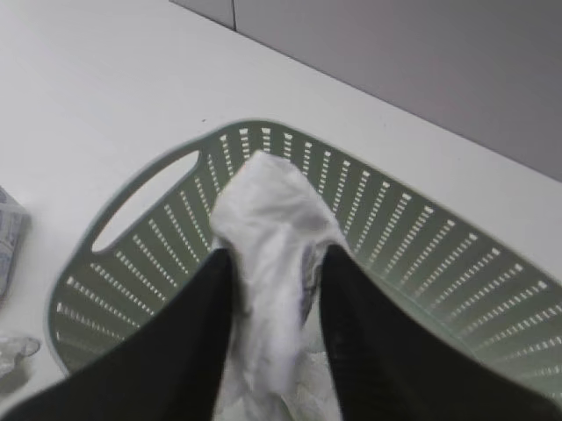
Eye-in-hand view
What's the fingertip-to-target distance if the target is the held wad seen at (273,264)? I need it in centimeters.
0.7 centimeters
